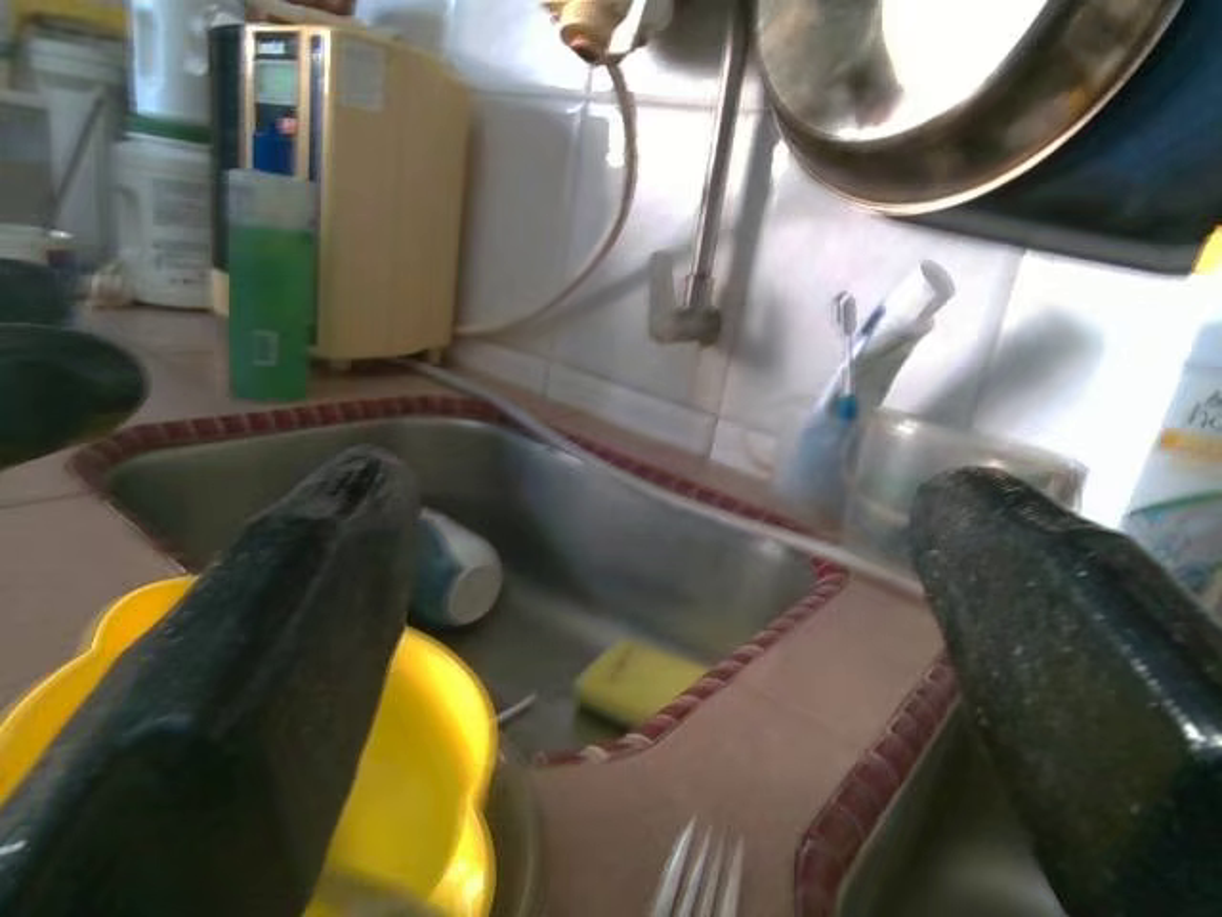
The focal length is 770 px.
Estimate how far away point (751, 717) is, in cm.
31.8
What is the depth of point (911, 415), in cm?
54.3
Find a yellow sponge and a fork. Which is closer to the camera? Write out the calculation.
Yellow sponge: pixel (634, 679), depth ~ 55.4 cm
Fork: pixel (701, 874), depth ~ 23.4 cm
Compare the depths: 23.4 < 55.4
Closer: fork
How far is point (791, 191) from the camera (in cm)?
57.5
